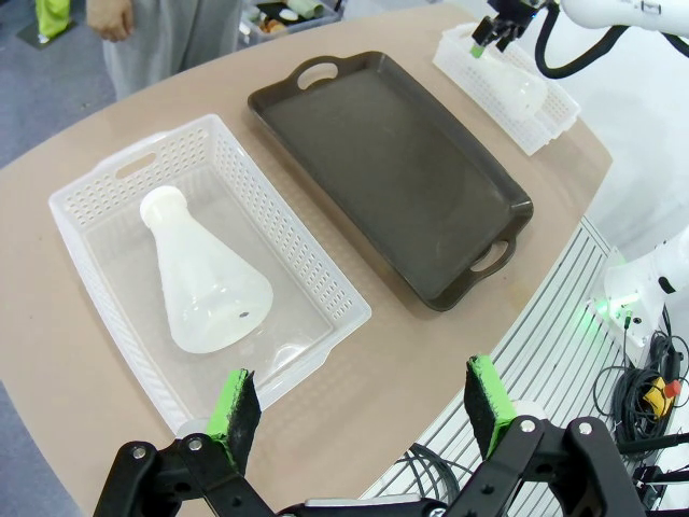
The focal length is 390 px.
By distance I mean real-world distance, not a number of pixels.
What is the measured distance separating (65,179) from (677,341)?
1439mm

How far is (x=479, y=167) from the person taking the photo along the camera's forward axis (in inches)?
23.38

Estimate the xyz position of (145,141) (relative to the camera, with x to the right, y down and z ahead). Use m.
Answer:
(-0.212, -0.131, 0.367)

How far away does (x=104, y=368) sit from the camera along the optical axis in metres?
0.342

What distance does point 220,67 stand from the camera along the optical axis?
53.4cm

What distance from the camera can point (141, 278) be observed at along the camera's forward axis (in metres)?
0.387

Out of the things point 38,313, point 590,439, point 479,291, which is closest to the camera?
point 590,439

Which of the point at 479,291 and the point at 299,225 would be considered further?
the point at 479,291

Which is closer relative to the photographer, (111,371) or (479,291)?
(111,371)

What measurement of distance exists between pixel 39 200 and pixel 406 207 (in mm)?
488

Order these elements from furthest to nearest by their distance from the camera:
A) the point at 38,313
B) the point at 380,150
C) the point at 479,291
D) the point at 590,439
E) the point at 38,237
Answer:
the point at 380,150 > the point at 479,291 > the point at 38,237 > the point at 38,313 > the point at 590,439

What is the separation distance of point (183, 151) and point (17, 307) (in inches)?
10.64

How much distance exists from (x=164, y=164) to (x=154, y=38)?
60.1cm

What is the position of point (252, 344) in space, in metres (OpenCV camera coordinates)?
(-0.097, 0.085, 0.400)

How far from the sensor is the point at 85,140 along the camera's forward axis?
42.6 cm

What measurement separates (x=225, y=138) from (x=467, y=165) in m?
0.380

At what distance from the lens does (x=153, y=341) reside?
36.8 centimetres

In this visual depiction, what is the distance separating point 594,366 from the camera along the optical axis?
2.295 ft

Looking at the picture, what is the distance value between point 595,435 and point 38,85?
2294 mm

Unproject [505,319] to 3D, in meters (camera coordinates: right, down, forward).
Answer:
(0.224, 0.077, 0.506)

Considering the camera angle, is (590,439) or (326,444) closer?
(590,439)

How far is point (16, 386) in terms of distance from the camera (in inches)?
11.74

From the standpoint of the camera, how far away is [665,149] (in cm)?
104.8
